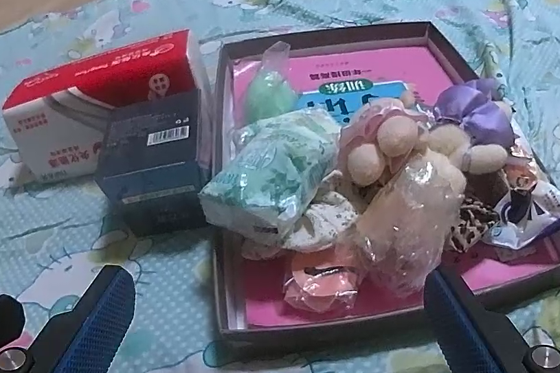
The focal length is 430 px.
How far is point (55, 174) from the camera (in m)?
0.345
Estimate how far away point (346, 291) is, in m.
0.219
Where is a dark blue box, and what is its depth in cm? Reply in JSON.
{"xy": [154, 158], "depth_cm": 26.4}
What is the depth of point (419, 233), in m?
0.213
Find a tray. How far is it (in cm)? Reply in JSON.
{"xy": [414, 55], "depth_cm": 42.0}
